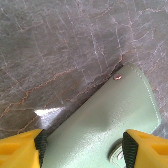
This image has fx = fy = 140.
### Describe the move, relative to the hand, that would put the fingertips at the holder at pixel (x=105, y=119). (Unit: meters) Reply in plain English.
Move 0.015 m to the right, 0.006 m up and 0.010 m forward.

